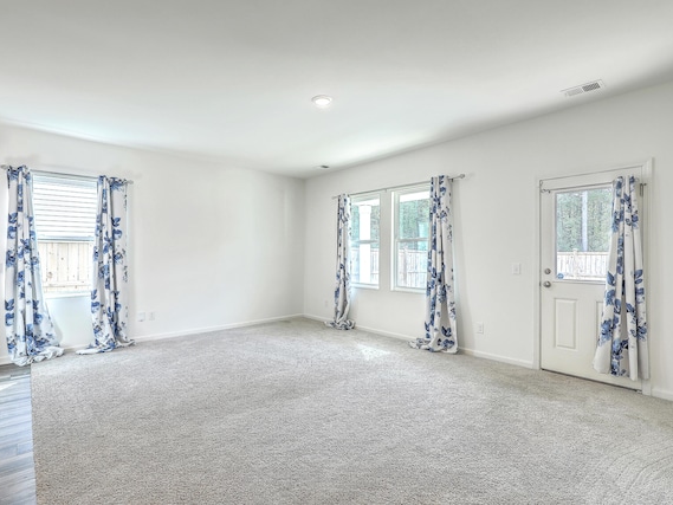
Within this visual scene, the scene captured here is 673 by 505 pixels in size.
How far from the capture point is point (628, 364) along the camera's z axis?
3359 mm

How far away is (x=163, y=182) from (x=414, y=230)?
363 cm

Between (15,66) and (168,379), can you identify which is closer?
(15,66)

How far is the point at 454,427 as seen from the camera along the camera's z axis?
2.65 meters

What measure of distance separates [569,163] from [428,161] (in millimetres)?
1651

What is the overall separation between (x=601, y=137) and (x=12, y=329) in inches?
251

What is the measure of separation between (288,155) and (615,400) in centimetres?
452

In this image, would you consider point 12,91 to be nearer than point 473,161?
Yes

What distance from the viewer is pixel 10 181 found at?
3975mm

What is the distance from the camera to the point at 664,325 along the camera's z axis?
3.23 metres

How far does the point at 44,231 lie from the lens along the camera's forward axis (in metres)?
4.32

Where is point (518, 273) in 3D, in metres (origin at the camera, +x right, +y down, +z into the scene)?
(1.98, 0.23, 4.14)

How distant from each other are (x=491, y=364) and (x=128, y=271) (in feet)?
15.3

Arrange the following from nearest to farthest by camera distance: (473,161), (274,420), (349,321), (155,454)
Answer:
(155,454) < (274,420) < (473,161) < (349,321)

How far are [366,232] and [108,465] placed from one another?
4645 mm

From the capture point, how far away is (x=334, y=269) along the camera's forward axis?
643 cm

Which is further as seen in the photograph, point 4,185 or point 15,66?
point 4,185

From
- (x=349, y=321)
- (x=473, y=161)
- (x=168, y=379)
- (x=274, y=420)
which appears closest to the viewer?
(x=274, y=420)

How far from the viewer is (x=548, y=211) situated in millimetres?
3921

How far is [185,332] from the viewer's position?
5.40m

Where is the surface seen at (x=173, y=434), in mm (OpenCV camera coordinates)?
(-1103, 1227, 2455)

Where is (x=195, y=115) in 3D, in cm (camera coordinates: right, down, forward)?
(-145, -141, 375)

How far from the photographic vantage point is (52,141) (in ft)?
14.2
